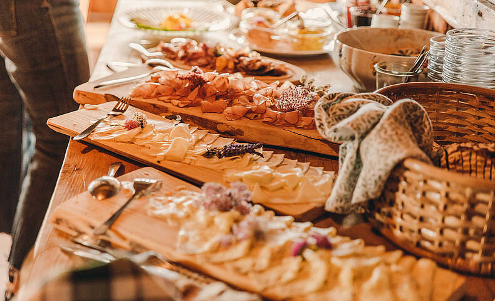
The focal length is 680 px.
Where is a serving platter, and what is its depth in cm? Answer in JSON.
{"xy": [167, 165], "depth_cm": 120.5}
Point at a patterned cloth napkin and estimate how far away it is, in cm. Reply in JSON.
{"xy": [369, 143], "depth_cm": 103.4}
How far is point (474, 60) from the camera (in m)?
1.27
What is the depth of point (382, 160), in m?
1.01
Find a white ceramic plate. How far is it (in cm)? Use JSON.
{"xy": [160, 13], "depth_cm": 204.3}
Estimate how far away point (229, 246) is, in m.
0.99
